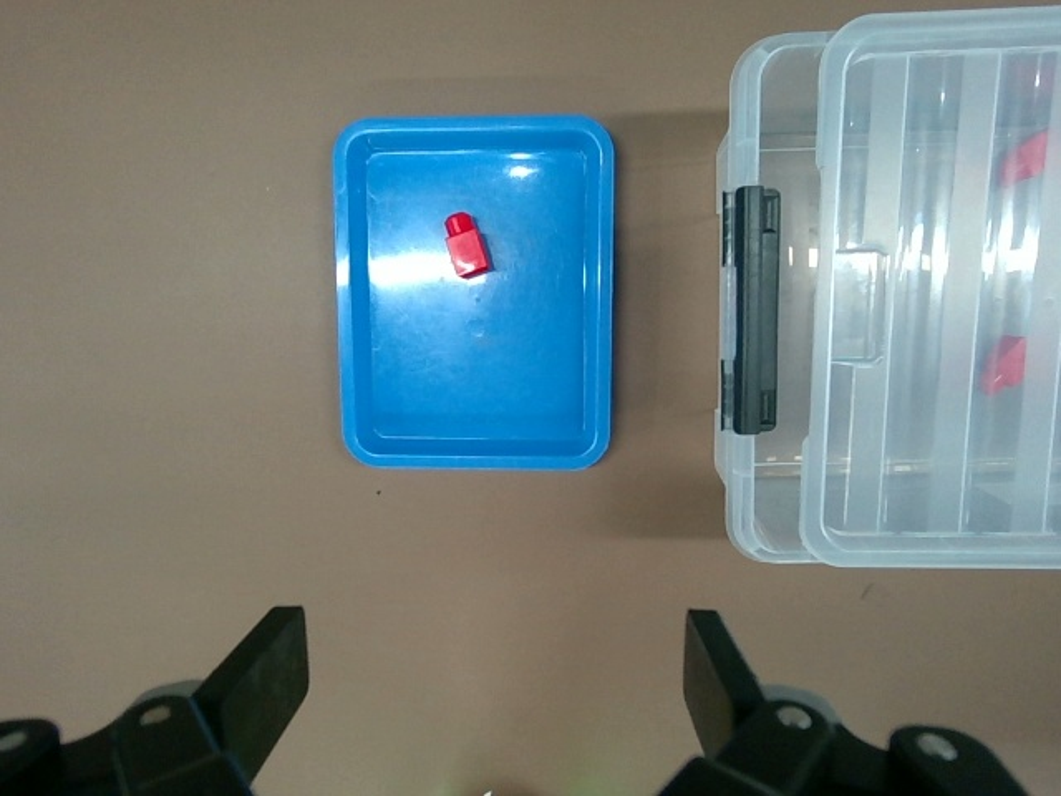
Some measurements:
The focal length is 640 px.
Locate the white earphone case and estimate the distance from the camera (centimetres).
No white earphone case in view, so I can't say.
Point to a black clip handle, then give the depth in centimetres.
(x=758, y=307), 45.1 centimeters
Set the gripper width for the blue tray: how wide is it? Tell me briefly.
Looks like 26.4 centimeters.
